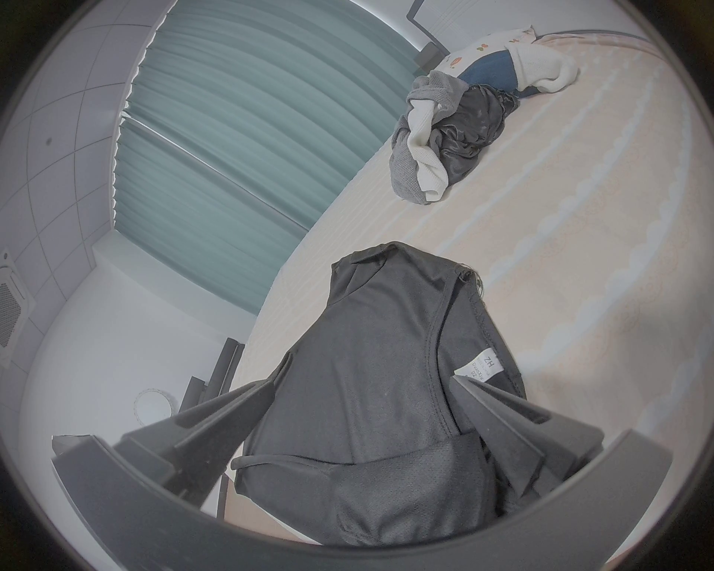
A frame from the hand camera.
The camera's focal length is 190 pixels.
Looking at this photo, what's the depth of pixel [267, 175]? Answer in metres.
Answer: 1.385 m, roughly.
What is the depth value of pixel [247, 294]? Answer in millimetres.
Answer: It's about 2303 mm away.
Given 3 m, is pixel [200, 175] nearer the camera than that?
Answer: Yes
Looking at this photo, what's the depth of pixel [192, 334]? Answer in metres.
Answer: It's roughly 1.872 m from the lens.
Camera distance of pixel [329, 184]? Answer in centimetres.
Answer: About 146.7 cm.
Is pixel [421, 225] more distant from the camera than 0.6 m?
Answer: No
